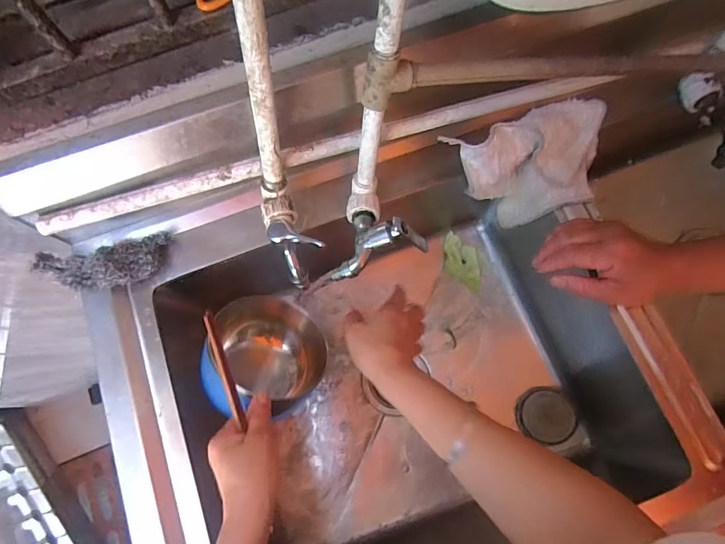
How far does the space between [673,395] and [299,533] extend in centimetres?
53.3

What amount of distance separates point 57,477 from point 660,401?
143.3 cm

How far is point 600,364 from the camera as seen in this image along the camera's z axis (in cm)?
58.7

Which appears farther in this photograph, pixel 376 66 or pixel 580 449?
pixel 580 449

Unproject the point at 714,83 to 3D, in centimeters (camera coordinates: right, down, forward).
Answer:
(44.5, -23.9, 54.0)

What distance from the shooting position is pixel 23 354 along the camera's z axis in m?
1.190

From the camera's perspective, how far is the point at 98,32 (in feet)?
1.519

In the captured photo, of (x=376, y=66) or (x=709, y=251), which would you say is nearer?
(x=376, y=66)

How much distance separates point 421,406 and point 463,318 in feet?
1.119

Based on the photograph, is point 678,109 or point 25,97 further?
point 678,109

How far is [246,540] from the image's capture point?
1.201 ft

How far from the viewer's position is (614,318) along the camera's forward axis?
50.4cm

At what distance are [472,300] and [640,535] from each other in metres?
0.457

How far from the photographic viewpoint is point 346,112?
495 millimetres

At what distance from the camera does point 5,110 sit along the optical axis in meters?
0.443

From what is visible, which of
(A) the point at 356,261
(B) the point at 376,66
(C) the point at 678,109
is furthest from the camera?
(C) the point at 678,109

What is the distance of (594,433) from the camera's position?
65.9 cm

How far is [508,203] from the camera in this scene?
23.65 inches

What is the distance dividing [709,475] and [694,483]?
1.7 cm

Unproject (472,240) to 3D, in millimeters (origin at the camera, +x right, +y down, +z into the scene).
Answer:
(192, -55, 745)

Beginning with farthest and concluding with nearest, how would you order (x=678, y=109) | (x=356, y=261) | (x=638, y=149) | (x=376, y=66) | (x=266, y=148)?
1. (x=638, y=149)
2. (x=678, y=109)
3. (x=356, y=261)
4. (x=266, y=148)
5. (x=376, y=66)

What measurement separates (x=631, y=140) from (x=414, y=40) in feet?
1.429

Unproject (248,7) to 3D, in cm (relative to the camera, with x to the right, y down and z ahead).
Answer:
(-7.7, -18.0, 29.1)
